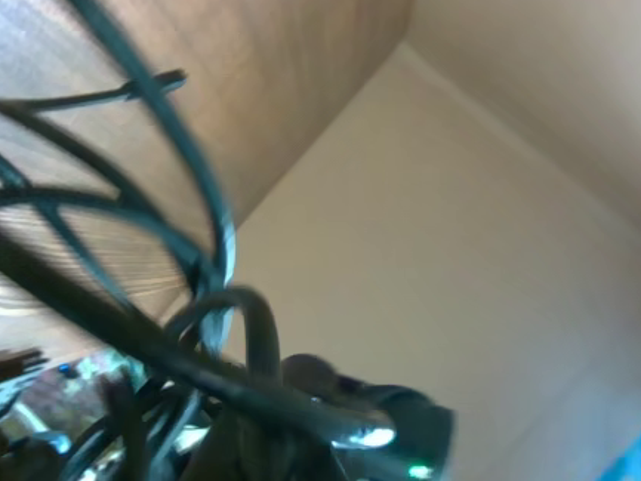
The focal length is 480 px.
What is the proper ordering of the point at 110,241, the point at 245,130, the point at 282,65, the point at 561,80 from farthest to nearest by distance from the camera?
1. the point at 561,80
2. the point at 245,130
3. the point at 282,65
4. the point at 110,241

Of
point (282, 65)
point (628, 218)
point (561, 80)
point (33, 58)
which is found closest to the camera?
point (33, 58)

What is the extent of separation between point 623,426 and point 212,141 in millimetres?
859

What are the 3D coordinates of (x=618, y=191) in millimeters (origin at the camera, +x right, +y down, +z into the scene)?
(473, -78, 818)

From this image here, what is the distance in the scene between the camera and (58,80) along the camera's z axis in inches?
11.55

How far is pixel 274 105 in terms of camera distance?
24.72 inches

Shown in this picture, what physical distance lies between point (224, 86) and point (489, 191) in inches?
22.90

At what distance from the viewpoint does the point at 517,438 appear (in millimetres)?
901

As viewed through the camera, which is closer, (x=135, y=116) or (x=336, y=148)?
(x=135, y=116)

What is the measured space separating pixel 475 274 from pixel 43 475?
74.3 centimetres

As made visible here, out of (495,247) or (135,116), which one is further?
(495,247)

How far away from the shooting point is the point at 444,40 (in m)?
0.809

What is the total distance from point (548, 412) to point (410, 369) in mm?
251

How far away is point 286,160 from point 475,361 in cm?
50.4

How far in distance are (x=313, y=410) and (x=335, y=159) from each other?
0.867 m

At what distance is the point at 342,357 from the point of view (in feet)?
3.019

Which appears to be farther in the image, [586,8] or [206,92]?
[586,8]

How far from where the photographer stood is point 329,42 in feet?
2.055

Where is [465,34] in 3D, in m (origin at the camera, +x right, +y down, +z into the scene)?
(0.217, -0.311, 0.756)

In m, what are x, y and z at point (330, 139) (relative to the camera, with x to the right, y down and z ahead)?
(0.017, -0.191, 0.926)

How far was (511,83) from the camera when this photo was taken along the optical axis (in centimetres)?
77.7

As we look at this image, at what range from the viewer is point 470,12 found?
0.705 m

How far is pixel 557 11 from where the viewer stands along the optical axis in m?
0.591
